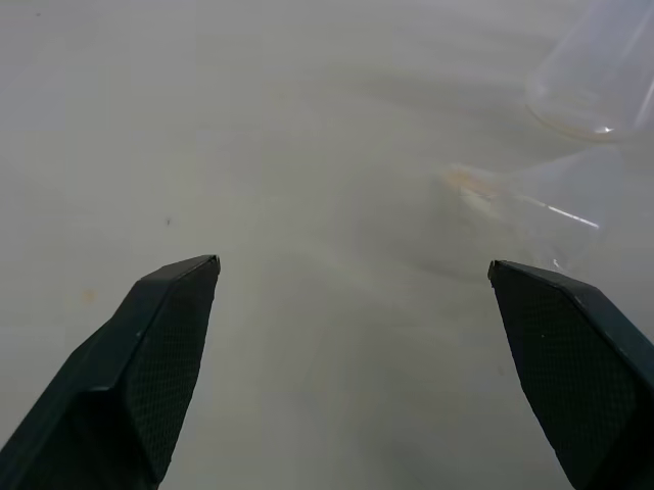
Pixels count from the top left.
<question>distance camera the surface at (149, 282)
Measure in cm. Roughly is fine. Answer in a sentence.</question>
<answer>It's about 7 cm away.</answer>
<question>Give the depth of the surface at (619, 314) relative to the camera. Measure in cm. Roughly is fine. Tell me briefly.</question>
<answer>Close to 7 cm.</answer>
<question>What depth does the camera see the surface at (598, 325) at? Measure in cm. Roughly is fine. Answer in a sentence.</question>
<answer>The depth is 6 cm.</answer>
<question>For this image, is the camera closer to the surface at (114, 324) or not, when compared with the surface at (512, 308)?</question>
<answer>Yes</answer>
